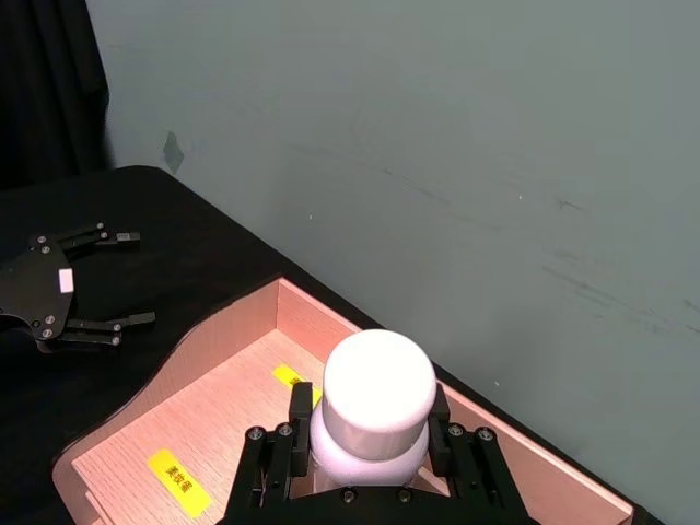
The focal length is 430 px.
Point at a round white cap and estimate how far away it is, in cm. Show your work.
Position in the image: (380, 387)
Opposite edges: (374, 460), (383, 330)
Size in the image = sqrt((383 - 374)^2 + (460 - 330)^2) = 130 px
Real size: about 3.9 cm
Distance from the camera = focal length * real size / size in the image = 430 * 3.9 / 130 = 12.9 cm
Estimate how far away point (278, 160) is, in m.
0.560
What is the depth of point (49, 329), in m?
0.291
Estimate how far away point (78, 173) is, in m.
0.874
